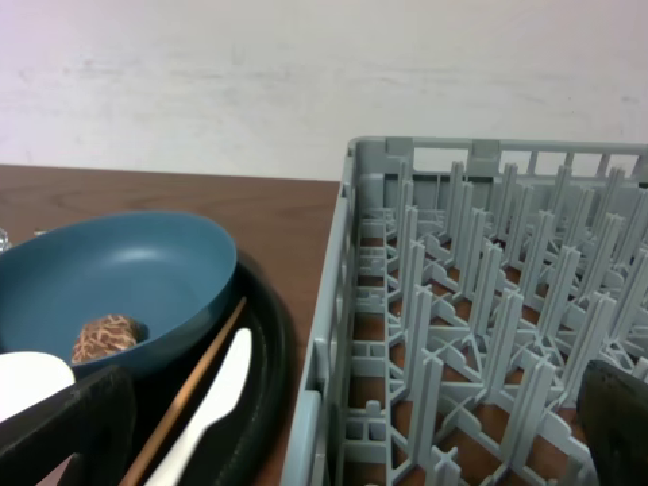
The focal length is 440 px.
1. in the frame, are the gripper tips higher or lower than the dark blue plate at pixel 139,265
Lower.
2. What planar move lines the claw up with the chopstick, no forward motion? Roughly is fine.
12cm to the left, then 15cm down.
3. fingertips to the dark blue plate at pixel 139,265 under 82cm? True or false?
True.
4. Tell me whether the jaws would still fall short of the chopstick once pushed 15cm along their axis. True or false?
False.
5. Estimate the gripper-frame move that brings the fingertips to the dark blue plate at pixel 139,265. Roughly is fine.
21cm to the left, then 12cm down, then 29cm forward.
